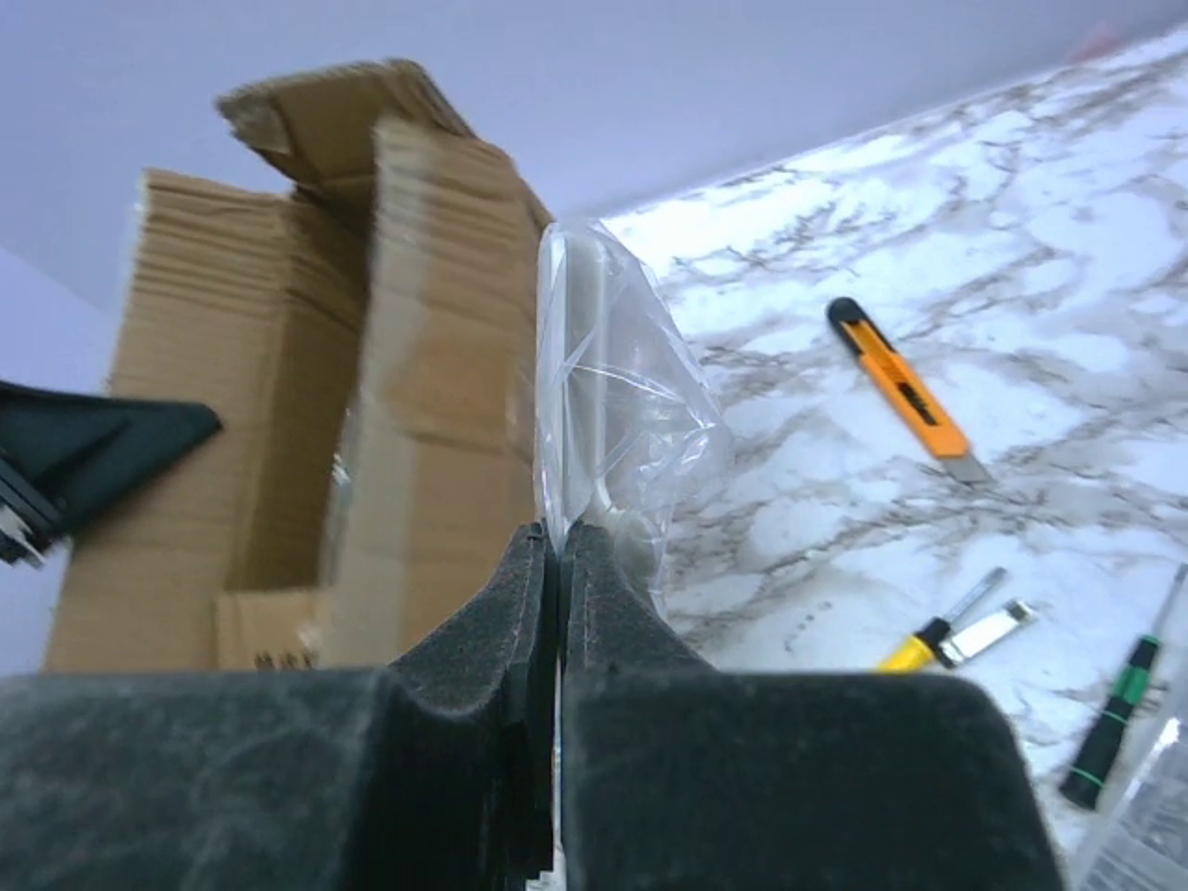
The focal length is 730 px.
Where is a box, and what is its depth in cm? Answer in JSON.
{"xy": [310, 277], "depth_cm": 39.2}
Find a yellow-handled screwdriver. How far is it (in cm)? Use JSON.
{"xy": [917, 650], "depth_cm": 42.8}
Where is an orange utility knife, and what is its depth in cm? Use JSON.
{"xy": [904, 390], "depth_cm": 51.4}
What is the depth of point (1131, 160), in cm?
54.1
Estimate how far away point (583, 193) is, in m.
0.744
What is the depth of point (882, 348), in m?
0.535
